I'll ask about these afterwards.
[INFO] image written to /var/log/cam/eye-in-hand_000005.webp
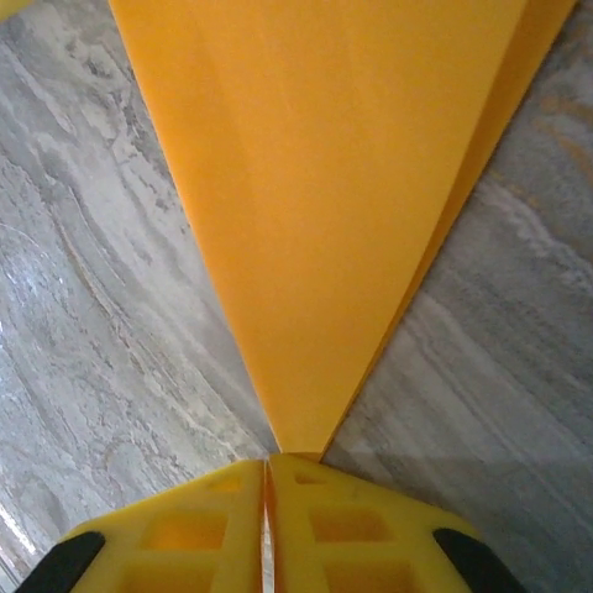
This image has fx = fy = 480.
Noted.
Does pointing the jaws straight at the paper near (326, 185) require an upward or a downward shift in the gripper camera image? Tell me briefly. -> Up, in the image.
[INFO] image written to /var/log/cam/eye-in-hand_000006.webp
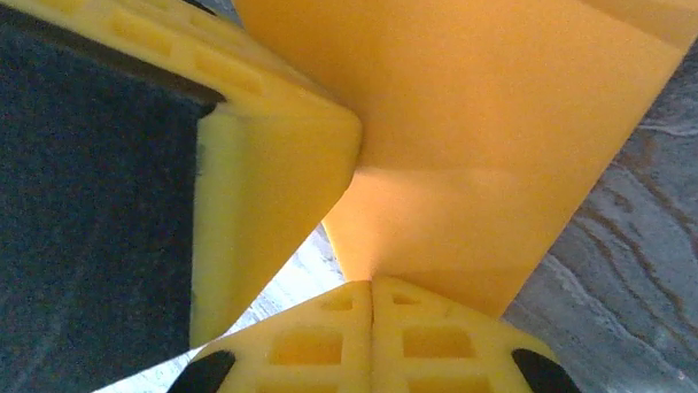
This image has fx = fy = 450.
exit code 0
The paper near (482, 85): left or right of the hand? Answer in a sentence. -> I'm going with right.
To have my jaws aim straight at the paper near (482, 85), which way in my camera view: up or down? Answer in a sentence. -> I'd say up.
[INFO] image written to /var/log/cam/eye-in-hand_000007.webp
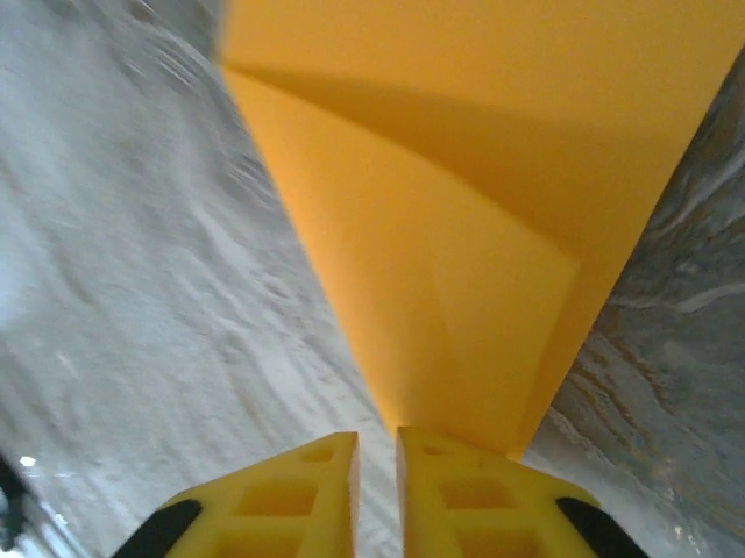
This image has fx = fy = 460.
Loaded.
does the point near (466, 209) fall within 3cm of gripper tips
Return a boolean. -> false
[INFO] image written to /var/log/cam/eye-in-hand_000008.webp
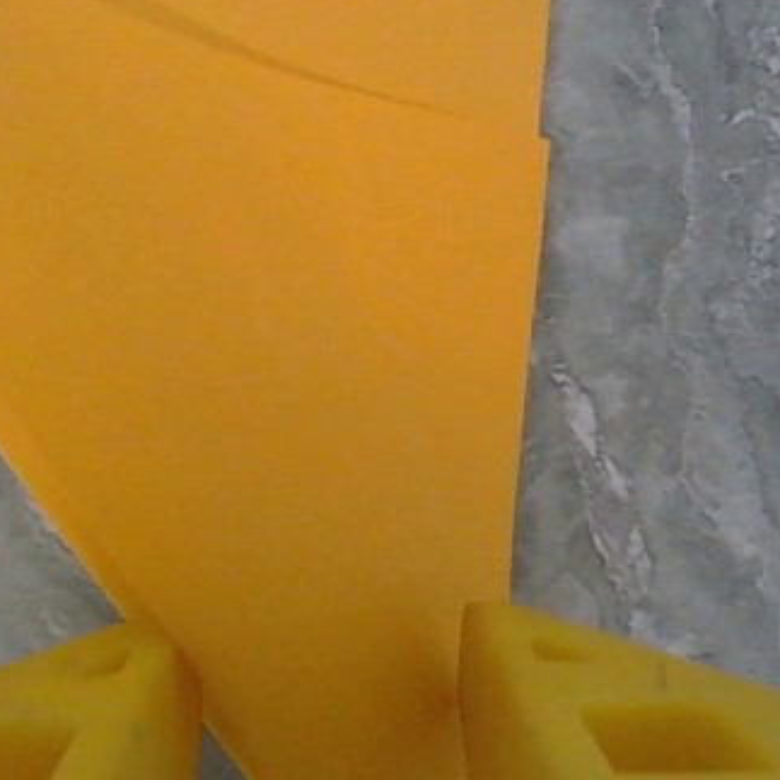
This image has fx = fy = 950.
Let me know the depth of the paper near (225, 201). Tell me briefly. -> 10.3cm.
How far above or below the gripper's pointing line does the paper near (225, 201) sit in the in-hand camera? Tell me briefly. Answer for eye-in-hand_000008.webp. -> A correction of 3.7cm up.
